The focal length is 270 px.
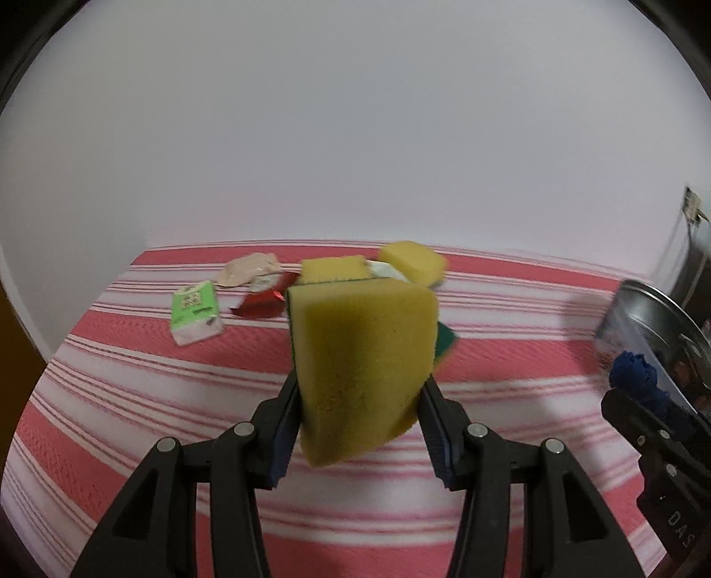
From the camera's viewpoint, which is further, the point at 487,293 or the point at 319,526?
the point at 487,293

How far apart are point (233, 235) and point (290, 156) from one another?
0.15m

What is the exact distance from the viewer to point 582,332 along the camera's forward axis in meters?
0.24

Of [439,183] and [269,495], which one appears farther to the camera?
[439,183]

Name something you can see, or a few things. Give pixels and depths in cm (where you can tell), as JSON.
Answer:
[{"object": "blue cloth", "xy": [636, 383]}, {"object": "beige packet", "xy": [249, 274]}, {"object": "green tissue pack", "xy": [196, 318], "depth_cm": 21.1}, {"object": "striped tablecloth", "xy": [133, 400], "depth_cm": 16.3}]

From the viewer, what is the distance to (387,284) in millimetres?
83

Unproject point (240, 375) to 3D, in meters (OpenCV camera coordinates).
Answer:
(-0.091, 0.055, 0.197)

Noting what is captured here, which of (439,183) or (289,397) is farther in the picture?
(439,183)

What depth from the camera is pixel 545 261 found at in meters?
0.38

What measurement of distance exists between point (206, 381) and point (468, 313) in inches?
9.95

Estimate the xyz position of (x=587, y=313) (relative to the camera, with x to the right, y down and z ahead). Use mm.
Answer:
(309, 11, 269)

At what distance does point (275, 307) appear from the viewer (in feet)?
0.79

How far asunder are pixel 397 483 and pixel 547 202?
1.452 ft

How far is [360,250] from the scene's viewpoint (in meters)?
0.36

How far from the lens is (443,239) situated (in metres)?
0.39

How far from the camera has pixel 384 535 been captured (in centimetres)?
11.1

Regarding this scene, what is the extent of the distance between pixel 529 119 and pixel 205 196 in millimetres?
494

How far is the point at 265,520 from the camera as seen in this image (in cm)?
11.4
